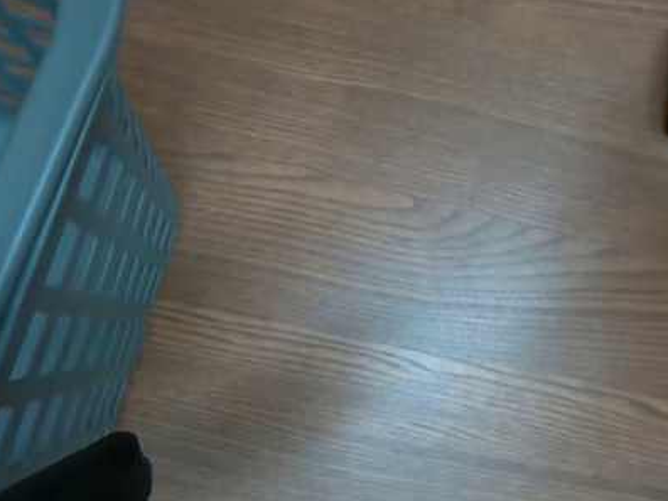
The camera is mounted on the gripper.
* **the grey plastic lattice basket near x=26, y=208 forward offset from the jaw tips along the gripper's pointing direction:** 0.08 m
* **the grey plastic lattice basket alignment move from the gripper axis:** 0.11 m to the left / 0.02 m up
